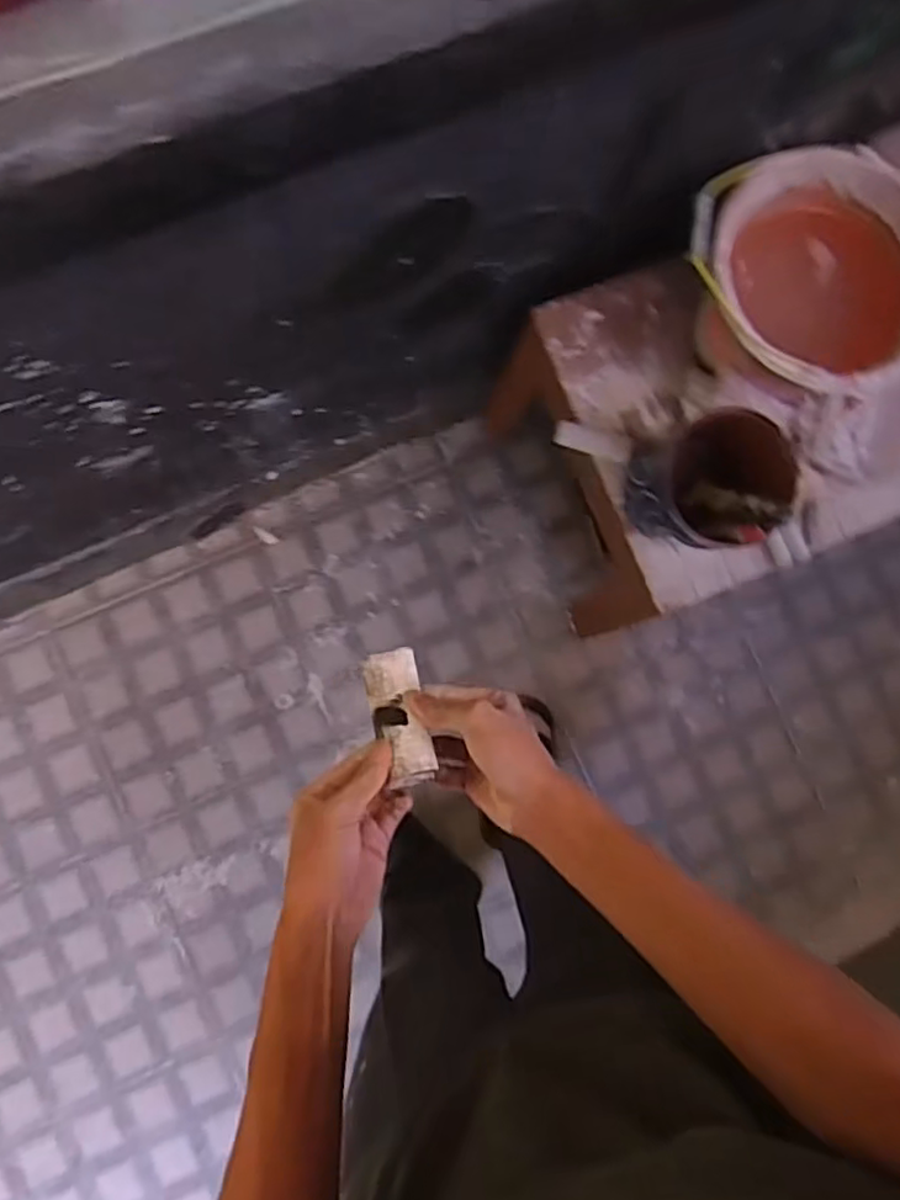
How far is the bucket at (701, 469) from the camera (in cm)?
91.2
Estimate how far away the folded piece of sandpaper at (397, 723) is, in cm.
53.5
